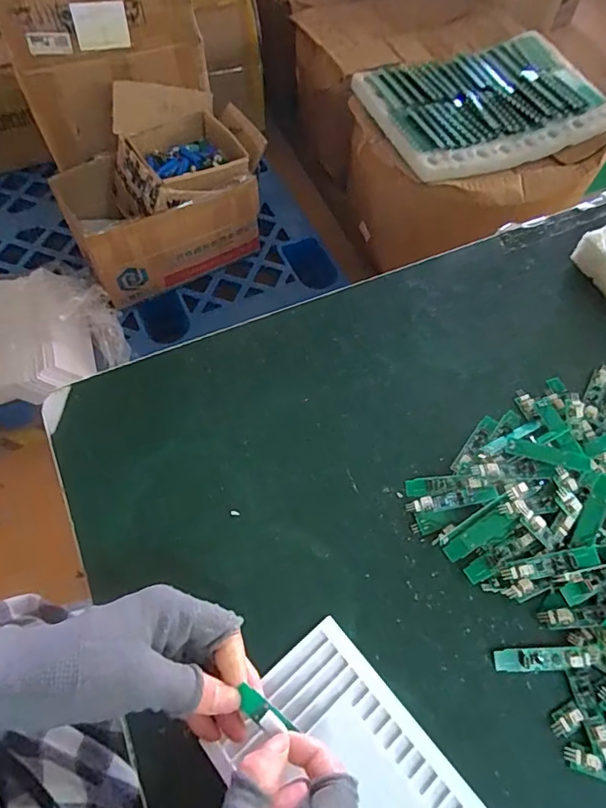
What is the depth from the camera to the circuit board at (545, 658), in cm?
32.9
